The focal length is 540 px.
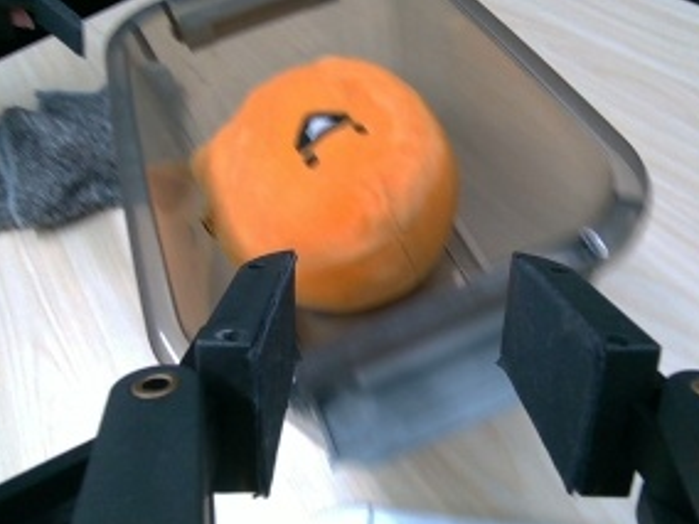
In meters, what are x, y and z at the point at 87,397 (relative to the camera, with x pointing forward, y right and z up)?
(0.297, -0.146, -0.076)

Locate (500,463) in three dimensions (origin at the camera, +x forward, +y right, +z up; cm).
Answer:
(24.5, 6.9, -9.2)

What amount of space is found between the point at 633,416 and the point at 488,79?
193 millimetres

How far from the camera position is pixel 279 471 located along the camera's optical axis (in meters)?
0.26

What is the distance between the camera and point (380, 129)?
0.23 m

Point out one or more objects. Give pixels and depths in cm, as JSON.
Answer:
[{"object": "plush", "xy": [333, 190], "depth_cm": 21.6}]

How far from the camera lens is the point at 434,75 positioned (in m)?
0.28

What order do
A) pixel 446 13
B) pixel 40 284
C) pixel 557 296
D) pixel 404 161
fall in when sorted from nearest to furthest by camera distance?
pixel 557 296 → pixel 404 161 → pixel 446 13 → pixel 40 284

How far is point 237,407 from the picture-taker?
0.07m

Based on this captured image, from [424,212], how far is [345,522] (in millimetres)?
143

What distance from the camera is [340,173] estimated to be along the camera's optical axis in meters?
0.22

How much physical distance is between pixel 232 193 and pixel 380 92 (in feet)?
0.26

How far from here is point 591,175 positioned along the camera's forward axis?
183mm

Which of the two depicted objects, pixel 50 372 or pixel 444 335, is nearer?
pixel 444 335

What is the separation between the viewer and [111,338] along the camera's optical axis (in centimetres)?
31.7

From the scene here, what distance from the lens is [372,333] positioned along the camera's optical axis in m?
0.16

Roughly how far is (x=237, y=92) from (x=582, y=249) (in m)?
0.24

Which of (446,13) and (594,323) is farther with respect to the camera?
(446,13)
